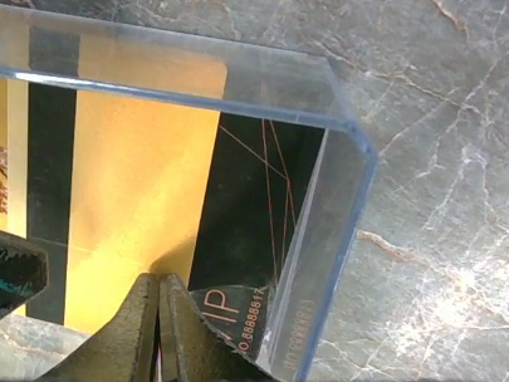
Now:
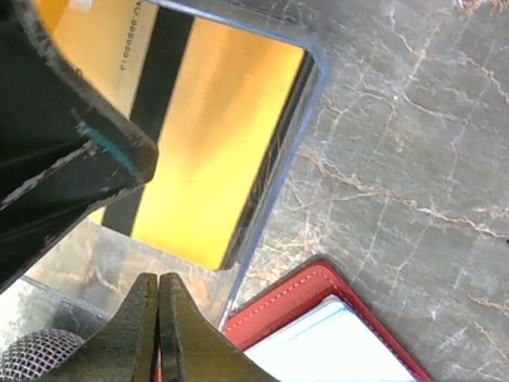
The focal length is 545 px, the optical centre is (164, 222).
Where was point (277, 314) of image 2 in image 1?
out of view
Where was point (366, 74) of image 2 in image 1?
out of view
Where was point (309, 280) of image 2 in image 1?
out of view
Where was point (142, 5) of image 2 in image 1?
moved
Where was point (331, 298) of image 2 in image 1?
out of view
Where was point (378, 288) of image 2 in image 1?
out of view
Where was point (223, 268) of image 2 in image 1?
out of view
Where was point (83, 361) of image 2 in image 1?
on the gripper
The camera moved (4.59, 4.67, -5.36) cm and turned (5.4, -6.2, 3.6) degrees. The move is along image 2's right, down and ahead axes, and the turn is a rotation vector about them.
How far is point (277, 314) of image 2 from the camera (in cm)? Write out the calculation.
In image 1: out of view, so can't triangulate
Depth by eye: about 21.6 cm
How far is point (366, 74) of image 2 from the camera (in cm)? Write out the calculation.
In image 1: out of view, so can't triangulate
Depth by eye: about 17.8 cm
